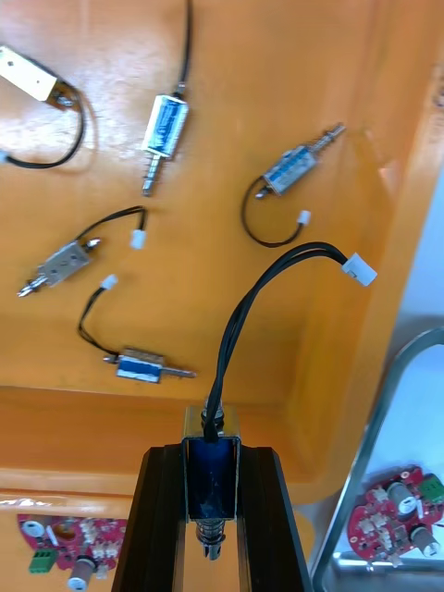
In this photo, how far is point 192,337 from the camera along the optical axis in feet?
0.806

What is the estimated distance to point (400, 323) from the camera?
9.93 inches

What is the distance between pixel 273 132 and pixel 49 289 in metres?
0.166

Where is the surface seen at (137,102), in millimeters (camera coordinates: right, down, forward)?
(-42, -101, 198)

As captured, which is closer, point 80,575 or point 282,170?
point 282,170

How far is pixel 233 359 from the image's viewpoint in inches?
9.93

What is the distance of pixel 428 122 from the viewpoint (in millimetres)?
150

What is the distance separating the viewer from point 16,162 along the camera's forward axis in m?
0.203

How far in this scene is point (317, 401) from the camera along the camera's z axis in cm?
22.1

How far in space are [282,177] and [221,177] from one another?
0.036 metres

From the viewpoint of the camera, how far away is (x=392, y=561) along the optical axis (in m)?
0.307

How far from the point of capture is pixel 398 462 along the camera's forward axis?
0.943 ft

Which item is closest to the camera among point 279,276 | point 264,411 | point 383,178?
point 383,178

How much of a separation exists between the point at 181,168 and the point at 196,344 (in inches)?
4.49

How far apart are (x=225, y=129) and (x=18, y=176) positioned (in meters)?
0.121

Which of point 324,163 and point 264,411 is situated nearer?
point 324,163

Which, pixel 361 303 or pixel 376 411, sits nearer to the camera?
pixel 361 303

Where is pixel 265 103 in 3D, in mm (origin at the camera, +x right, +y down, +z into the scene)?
(29, -103, 202)

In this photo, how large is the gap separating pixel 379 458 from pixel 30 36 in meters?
0.362

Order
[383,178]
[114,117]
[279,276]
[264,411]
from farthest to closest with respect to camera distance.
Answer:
[264,411] → [279,276] → [114,117] → [383,178]

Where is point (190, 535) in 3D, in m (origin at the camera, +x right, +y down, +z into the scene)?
(-0.019, 0.208, 0.301)

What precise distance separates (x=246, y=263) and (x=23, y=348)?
158mm

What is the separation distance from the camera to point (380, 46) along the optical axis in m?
0.187
